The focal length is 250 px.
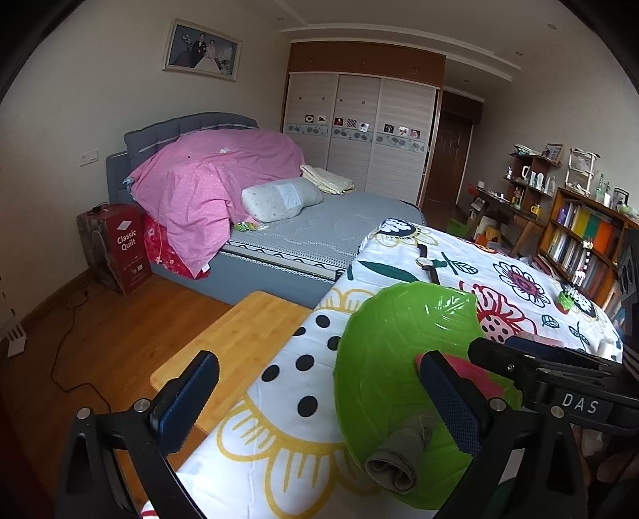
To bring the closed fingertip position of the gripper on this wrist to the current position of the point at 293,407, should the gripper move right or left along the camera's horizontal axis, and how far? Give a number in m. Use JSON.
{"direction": "left", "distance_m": 0.022}

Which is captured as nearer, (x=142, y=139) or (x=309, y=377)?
(x=309, y=377)

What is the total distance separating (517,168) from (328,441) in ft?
9.63

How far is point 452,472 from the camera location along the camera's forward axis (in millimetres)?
117

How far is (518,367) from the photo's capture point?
102 mm

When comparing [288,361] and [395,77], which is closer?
[288,361]

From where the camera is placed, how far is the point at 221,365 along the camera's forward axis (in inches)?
26.88

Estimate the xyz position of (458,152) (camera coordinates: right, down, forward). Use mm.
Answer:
(2943, -2763, 4154)

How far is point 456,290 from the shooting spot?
26.7cm

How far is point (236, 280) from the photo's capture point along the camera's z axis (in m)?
1.22

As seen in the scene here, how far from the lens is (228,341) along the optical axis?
76.5 cm

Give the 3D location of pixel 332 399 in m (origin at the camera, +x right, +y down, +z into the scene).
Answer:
(0.010, 0.099, 0.193)

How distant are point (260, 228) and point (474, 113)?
496.3 cm

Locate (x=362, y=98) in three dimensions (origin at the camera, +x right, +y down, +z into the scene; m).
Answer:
(0.594, -2.658, 2.828)

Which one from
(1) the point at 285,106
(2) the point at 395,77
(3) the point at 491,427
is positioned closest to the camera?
(3) the point at 491,427

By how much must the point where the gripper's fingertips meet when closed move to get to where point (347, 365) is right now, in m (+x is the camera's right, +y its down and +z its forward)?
(0.021, 0.030, 0.053)

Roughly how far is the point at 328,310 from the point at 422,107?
369.7 centimetres

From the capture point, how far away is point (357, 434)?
0.442 feet

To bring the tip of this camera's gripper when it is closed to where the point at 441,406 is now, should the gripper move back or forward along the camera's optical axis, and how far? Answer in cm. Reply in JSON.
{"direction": "back", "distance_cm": 5.0}

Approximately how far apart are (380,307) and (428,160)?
11.799 feet

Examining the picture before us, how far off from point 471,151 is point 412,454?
5.63 m

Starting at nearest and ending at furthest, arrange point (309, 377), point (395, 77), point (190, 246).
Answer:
point (309, 377), point (190, 246), point (395, 77)

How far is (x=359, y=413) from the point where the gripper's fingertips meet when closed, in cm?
7.2

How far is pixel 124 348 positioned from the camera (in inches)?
36.26

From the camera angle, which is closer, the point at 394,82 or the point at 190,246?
the point at 190,246

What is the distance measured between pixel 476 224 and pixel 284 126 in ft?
10.30

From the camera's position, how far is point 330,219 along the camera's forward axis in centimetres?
154.3
